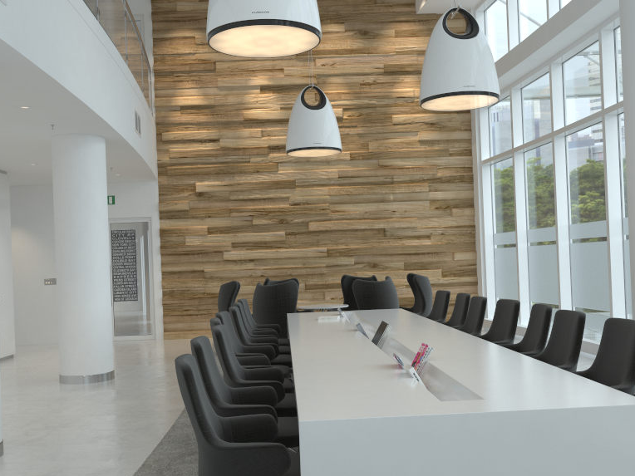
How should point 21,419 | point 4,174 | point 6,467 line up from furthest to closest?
1. point 4,174
2. point 21,419
3. point 6,467

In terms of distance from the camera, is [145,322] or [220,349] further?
[145,322]

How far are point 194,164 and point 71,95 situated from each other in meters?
7.20

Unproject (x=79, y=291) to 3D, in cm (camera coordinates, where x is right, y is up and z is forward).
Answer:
(-294, -67, 909)

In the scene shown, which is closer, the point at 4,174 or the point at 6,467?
the point at 6,467

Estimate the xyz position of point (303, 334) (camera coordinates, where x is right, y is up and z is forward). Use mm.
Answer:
(-125, -876, 6672)

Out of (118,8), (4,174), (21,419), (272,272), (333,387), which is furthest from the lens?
(272,272)

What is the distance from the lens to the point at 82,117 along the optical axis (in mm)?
8235

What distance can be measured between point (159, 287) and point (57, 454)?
881cm

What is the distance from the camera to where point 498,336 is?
270 inches

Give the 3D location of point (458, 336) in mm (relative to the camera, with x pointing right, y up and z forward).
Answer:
(1144, -804, 5967)

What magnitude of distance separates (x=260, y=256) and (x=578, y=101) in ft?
21.4

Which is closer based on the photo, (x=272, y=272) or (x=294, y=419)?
(x=294, y=419)

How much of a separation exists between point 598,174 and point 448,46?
341 centimetres

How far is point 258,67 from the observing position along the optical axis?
1446cm

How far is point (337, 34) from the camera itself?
14.5m

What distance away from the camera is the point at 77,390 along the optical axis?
854 centimetres

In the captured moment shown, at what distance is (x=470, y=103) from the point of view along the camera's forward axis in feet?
27.0

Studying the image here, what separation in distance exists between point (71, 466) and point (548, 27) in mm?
8323

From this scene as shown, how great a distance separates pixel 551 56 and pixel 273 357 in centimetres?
678

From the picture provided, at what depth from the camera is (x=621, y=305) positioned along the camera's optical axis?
9368 mm

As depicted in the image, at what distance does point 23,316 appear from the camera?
14.3 m

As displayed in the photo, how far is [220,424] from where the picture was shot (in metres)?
3.62
